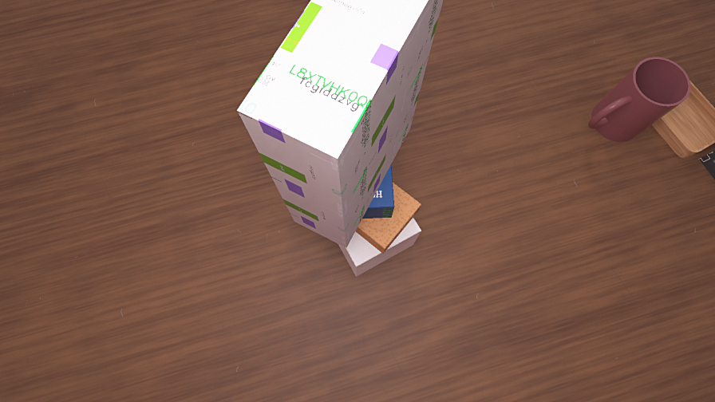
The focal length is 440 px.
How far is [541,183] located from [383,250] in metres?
0.27

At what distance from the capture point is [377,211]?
1.498 feet

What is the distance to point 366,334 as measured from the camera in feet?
1.81

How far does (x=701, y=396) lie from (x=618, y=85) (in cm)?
39.8

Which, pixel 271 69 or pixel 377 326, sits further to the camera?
pixel 377 326

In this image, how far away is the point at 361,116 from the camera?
22.6cm

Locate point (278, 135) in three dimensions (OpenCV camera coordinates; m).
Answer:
(-0.041, -0.034, 0.230)

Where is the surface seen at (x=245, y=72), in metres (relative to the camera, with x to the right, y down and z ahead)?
(-0.169, -0.193, 0.666)

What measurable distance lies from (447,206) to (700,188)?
353 mm

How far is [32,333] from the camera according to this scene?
1.810ft

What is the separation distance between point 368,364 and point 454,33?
0.50 metres

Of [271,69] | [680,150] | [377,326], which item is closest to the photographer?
[271,69]

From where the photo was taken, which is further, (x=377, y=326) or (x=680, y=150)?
(x=680, y=150)

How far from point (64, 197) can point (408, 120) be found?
0.49 m

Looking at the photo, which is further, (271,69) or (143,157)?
(143,157)

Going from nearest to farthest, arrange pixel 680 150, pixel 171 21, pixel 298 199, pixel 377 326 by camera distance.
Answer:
pixel 298 199 < pixel 377 326 < pixel 680 150 < pixel 171 21

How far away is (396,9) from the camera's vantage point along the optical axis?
24.4 centimetres

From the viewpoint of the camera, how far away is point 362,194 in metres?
0.36

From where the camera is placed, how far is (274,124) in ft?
0.73

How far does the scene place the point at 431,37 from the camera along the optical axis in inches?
12.57

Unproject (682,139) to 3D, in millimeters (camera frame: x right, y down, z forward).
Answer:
(464, -87, 632)

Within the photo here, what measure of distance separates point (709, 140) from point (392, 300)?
0.51 meters

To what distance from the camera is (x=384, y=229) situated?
47.8 cm
